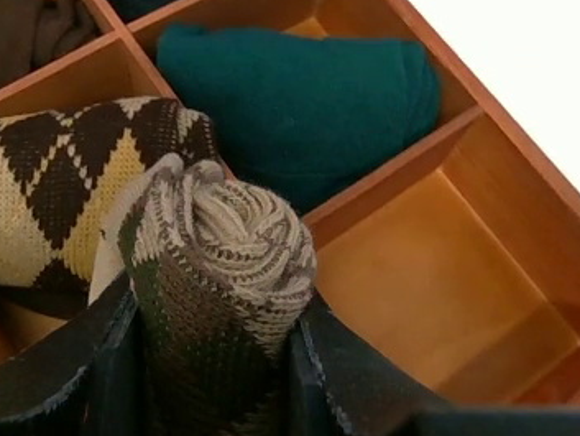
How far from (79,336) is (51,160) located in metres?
0.08

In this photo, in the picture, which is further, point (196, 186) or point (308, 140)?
point (308, 140)

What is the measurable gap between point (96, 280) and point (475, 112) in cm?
12.7

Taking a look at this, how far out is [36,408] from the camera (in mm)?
64

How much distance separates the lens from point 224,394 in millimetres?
108

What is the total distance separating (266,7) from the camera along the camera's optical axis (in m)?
0.23

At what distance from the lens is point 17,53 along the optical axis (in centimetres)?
19.2

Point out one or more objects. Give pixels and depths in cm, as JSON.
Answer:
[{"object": "rolled socks", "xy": [219, 273], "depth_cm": 10.5}, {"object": "orange tray", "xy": [515, 236], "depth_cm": 22.7}]

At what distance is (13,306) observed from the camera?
0.668 ft

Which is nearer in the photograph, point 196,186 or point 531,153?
point 196,186

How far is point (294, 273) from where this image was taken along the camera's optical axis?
0.11 m

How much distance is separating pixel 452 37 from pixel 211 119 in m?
0.14

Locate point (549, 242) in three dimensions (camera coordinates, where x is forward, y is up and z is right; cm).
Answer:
(21.4, -0.8, 8.4)

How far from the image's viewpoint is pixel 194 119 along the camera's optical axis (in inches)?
6.98

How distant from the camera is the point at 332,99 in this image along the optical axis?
0.650 ft

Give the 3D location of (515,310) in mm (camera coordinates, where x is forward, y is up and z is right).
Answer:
(228, -32, 78)

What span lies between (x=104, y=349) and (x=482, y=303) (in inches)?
6.52

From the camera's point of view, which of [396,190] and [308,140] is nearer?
[308,140]
